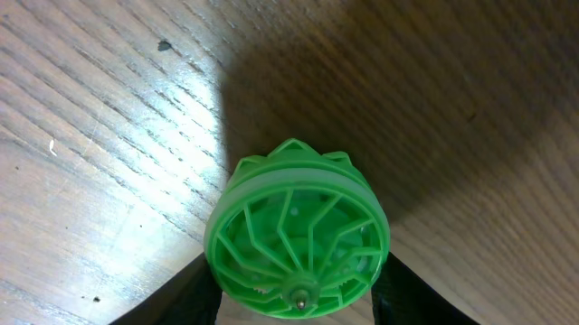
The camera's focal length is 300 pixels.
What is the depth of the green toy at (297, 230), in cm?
8.2
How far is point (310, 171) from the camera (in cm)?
7.7
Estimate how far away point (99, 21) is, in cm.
7.5
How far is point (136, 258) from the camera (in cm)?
11.2
